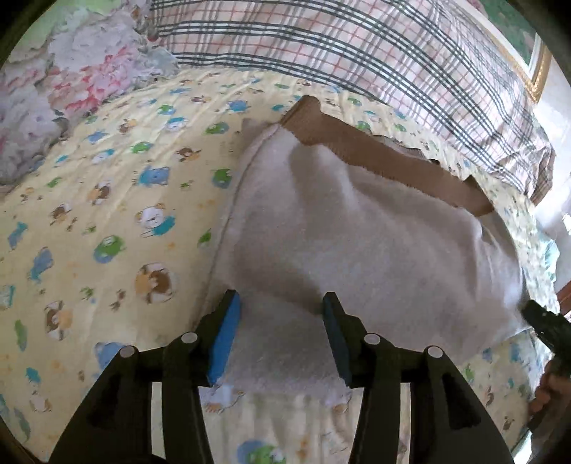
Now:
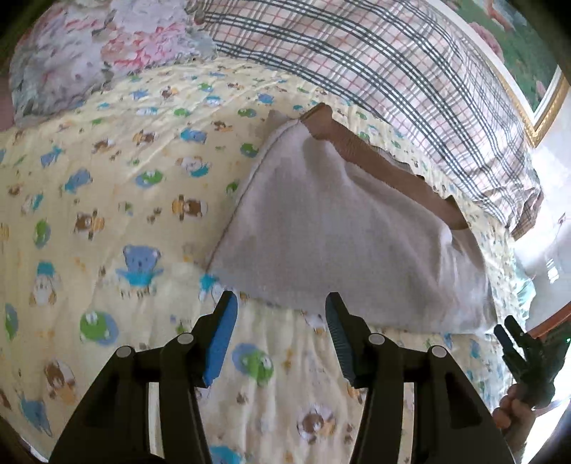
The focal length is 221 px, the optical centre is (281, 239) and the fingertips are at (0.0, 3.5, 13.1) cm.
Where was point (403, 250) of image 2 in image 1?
[430, 269]
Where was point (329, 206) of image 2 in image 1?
[330, 233]
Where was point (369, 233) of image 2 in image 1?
[386, 258]
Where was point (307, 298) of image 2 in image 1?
[319, 378]
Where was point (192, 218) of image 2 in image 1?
[161, 297]
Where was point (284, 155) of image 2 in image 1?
[266, 176]
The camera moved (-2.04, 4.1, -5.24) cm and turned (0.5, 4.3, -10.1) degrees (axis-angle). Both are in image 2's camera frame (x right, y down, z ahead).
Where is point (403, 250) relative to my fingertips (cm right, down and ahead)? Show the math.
Same point in image 1: (430, 269)
Lens distortion: too large to triangulate
Estimated depth: about 20.6 cm
Right of the camera: about 12.7 cm
Down from the camera: about 1.1 cm
Offset = (right, down, depth) - fingertips = (12.7, 1.1, 20.6) - (0.0, 3.5, 13.1) = (12.7, -2.4, 7.5) cm
If I closed now, would that point be between the fingertips? no
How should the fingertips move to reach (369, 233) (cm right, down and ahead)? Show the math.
Same point in image 1: (386, 258)
Lens distortion: too large to triangulate
Estimated depth: about 20.3 cm
Right of the camera: about 8.6 cm
Down from the camera: about -0.6 cm
Offset = (right, down, depth) - fingertips = (8.6, -0.6, 20.3) - (0.0, 3.5, 13.1) = (8.6, -4.1, 7.2) cm
If I closed now, would that point be between the fingertips? no
